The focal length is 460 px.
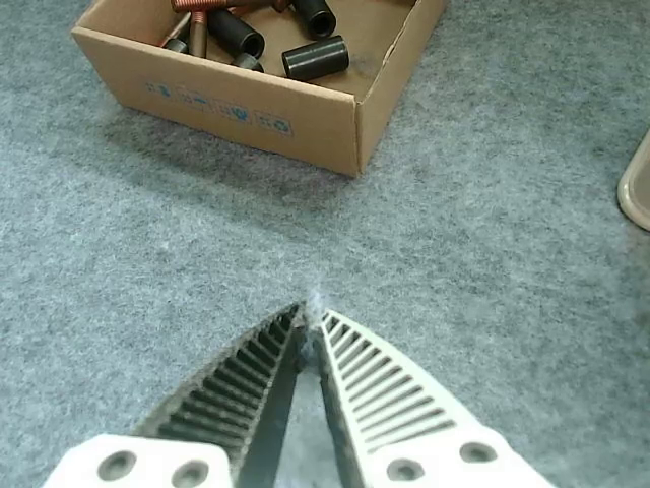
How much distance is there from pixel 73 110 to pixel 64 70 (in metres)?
0.039

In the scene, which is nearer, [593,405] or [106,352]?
[593,405]

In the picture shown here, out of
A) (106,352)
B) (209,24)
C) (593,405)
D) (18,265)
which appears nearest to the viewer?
(593,405)

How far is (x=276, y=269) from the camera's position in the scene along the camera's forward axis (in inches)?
8.21

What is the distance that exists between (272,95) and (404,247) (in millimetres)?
90

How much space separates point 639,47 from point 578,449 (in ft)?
0.757

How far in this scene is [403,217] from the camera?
218 millimetres

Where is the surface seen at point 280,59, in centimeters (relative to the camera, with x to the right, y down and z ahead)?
(-2.5, -10.7, 27.3)

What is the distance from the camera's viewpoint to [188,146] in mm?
248

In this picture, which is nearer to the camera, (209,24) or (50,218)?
(50,218)

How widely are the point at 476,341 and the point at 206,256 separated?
0.125 m

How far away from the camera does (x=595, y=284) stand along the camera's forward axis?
197mm

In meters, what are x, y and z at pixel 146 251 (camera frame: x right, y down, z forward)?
(-0.084, 0.005, 0.219)

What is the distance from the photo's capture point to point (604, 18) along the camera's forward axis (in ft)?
0.914

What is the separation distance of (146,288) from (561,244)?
188 mm

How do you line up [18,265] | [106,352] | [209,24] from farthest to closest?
[209,24] > [18,265] > [106,352]

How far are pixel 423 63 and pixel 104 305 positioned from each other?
0.703ft

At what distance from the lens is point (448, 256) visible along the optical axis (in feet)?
0.678

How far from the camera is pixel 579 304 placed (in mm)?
193

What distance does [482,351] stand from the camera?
18.5cm

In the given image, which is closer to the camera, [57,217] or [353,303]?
[353,303]

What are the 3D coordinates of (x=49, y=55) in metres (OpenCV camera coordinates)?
(-0.177, -0.120, 0.297)

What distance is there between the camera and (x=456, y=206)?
220 millimetres
